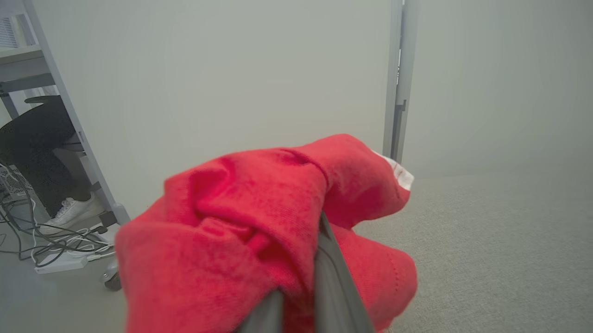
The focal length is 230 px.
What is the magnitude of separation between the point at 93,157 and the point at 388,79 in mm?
943

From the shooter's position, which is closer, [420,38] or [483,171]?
[420,38]

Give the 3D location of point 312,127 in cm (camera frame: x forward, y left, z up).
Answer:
(71.5, -5.7, 11.9)

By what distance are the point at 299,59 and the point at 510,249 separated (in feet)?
1.96

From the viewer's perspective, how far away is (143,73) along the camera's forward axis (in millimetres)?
626

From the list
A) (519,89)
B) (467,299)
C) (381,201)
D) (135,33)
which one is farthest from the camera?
(519,89)

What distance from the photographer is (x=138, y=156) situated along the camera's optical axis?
2.359ft

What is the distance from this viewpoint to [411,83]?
67.9 centimetres

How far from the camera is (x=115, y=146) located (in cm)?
70.3

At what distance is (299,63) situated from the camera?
0.64 m

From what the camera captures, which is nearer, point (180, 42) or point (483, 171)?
point (180, 42)

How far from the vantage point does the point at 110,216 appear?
41.29 inches

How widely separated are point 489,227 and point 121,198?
0.98 metres

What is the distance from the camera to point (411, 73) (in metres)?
0.67

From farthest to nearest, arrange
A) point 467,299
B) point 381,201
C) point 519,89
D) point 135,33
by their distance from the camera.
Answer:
point 519,89, point 135,33, point 467,299, point 381,201

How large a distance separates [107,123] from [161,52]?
0.912ft

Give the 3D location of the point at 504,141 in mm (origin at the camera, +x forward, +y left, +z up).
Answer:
(757, -716, 81)

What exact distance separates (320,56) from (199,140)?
0.44m

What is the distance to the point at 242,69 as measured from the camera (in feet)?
2.10

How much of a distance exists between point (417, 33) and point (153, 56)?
730 millimetres

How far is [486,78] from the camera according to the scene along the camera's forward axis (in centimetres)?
67.8

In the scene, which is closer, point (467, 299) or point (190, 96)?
point (467, 299)

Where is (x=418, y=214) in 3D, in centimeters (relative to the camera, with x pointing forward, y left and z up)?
(36.7, -20.0, -8.0)
